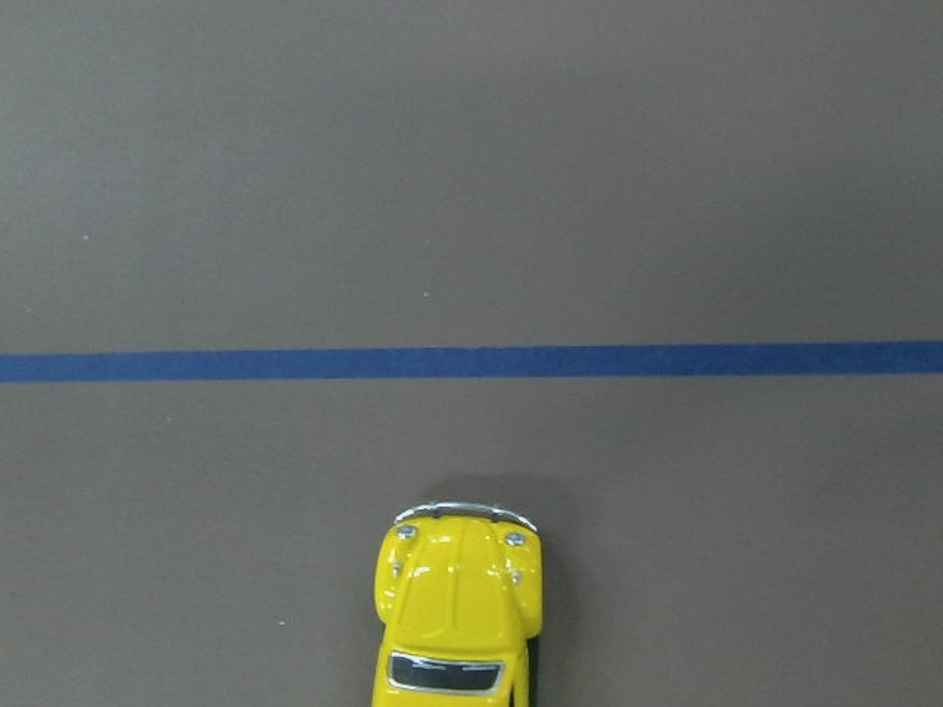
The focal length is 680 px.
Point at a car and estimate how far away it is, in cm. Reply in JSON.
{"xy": [460, 566], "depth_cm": 18.9}
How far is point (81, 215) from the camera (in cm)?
24.4
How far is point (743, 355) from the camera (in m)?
0.213
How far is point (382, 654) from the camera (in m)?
0.183
